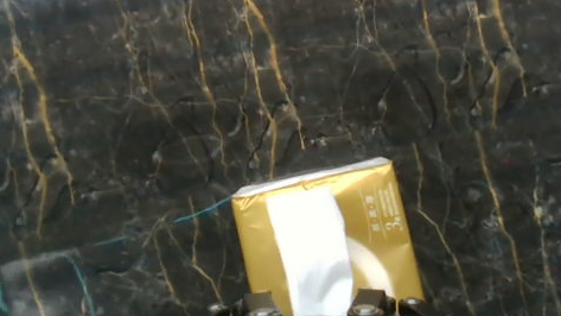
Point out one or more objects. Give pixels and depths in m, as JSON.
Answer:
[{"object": "napkin", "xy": [311, 253], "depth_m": 0.246}, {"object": "box", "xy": [386, 227], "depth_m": 0.286}]

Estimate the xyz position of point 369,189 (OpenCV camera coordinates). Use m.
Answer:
(0.048, 0.017, 0.285)

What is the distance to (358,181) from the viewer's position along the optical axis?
0.287m

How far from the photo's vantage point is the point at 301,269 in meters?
0.241

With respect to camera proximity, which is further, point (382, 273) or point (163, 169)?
point (163, 169)

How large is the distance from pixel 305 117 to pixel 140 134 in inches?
4.13

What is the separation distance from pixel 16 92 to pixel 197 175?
0.125m

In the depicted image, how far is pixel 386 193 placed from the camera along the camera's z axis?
0.285 meters

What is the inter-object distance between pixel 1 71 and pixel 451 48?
285 millimetres

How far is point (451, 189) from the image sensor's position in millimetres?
338

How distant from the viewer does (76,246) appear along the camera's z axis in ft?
1.151

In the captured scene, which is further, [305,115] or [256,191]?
[305,115]

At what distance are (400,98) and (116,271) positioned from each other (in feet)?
0.691

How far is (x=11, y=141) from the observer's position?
0.353m

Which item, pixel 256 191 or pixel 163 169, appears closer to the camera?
pixel 256 191

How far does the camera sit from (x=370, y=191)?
285mm

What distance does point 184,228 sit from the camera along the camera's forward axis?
347 mm

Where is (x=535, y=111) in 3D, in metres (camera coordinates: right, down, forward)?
(0.164, -0.030, 0.335)
